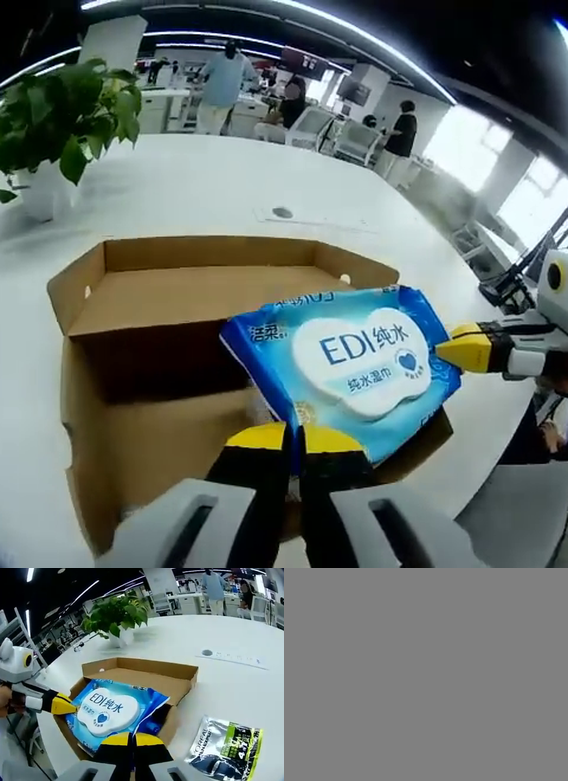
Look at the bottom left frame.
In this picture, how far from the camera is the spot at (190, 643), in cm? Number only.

46.7

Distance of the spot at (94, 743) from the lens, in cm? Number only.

12.4

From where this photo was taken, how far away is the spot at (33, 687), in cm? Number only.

15.8

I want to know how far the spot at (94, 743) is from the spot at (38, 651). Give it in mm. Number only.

2195

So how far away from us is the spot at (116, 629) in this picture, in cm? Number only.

50.2

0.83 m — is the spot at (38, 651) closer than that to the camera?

No.

